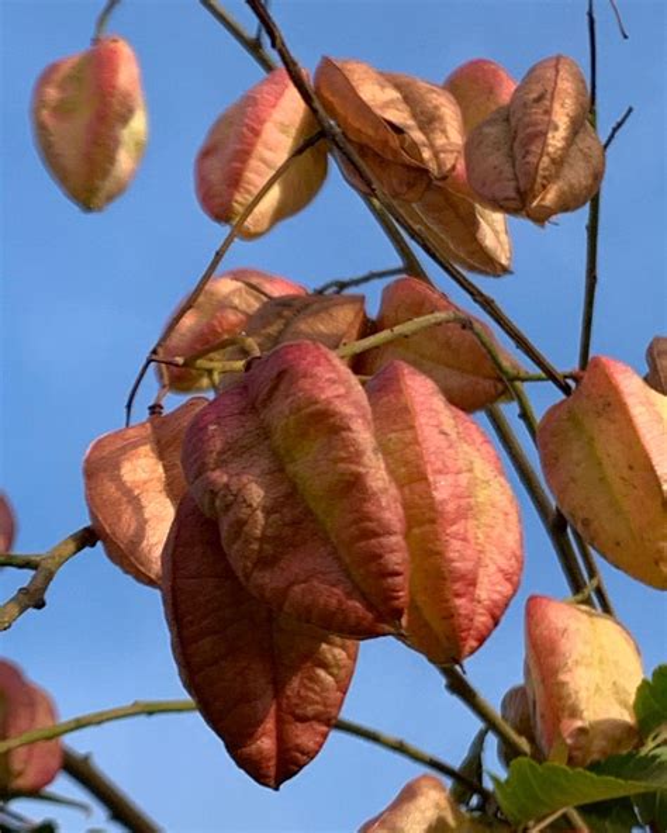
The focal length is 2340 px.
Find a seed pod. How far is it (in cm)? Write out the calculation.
Location: (448, 514)
Endpoints: (411, 367), (476, 649)
Size in the image = sqrt((476 - 411)^2 + (649 - 367)^2) = 289 px
True size ≈ 4.2 cm
Distance = focal length * true size / size in the image = 2340 * 4.2 / 289 = 34.0 cm
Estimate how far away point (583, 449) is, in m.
0.422
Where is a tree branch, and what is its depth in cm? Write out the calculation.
Location: (216, 266)
Endpoints: (125, 424), (314, 134)
Size in the image = sqrt((314 - 125)^2 + (424 - 134)^2) = 346 px
True size ≈ 6.4 cm
Distance = focal length * true size / size in the image = 2340 * 6.4 / 346 = 43.3 cm
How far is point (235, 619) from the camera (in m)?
0.340
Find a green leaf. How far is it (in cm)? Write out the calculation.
Location: (470, 768)
Endpoints: (459, 804), (483, 729)
Size in the image = sqrt((483 - 459)^2 + (804 - 729)^2) = 79 px
True size ≈ 1.5 cm
Distance = focal length * true size / size in the image = 2340 * 1.5 / 79 = 44.4 cm
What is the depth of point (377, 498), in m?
0.326
